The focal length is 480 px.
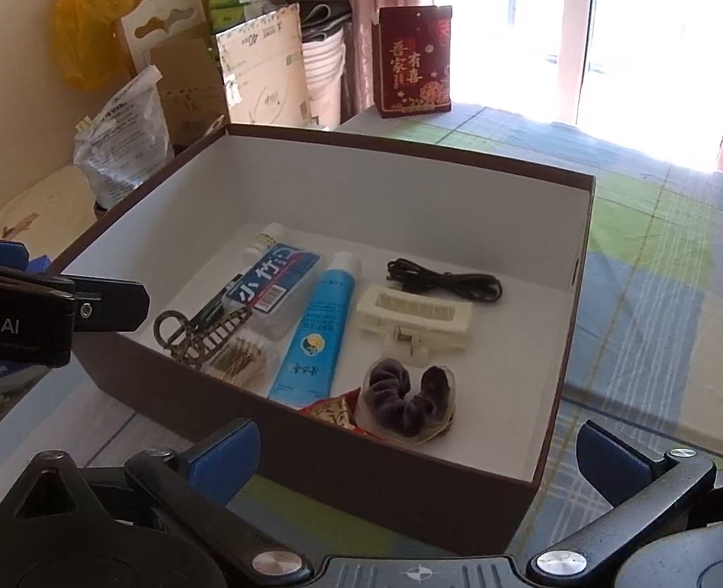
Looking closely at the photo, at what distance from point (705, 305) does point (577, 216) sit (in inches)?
6.48

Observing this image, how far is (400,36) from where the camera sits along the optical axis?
56.9 cm

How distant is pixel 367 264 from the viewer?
1.427 feet

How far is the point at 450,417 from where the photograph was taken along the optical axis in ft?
0.96

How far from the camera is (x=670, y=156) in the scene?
1.799 feet

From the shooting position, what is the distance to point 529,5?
1470 millimetres

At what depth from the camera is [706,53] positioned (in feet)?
3.70

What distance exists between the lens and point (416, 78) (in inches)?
24.25

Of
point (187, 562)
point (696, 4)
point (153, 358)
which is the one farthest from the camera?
point (696, 4)

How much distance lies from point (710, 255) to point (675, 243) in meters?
0.04

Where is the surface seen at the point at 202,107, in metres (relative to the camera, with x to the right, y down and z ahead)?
(-0.407, -0.463, 1.108)

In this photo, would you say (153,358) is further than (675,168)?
No

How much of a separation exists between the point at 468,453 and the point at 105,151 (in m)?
1.08

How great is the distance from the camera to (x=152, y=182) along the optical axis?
14.64 inches

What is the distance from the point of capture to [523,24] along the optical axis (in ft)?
4.99

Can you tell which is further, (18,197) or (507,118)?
(18,197)

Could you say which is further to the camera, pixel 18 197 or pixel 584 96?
pixel 584 96

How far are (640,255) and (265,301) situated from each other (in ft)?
1.14

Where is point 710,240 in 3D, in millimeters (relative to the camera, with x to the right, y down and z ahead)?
(368, -60, 416)

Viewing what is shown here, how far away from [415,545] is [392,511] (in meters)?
0.04

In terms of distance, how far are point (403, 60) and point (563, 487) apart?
0.55m

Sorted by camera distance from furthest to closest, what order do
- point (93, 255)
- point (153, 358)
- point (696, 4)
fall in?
1. point (696, 4)
2. point (93, 255)
3. point (153, 358)

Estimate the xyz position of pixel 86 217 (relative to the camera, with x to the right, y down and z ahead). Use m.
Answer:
(-0.732, -0.201, 1.127)
